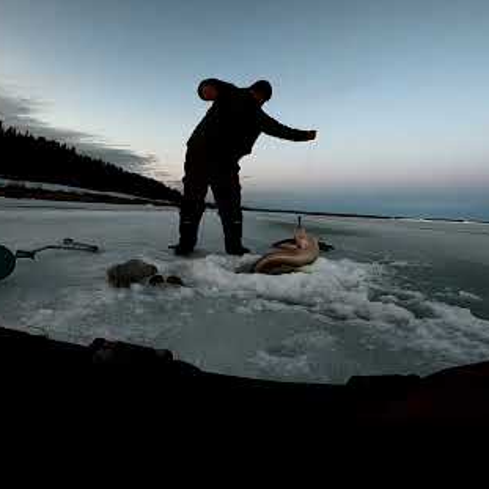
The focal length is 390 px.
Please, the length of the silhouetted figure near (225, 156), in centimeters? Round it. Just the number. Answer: 171
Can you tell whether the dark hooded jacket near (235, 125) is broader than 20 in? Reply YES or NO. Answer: YES.
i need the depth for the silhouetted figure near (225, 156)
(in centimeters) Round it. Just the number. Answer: 370
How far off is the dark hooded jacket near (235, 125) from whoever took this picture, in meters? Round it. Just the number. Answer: 3.64
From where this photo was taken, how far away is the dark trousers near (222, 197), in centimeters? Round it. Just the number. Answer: 376
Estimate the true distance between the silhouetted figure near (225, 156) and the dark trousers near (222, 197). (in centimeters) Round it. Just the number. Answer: 39
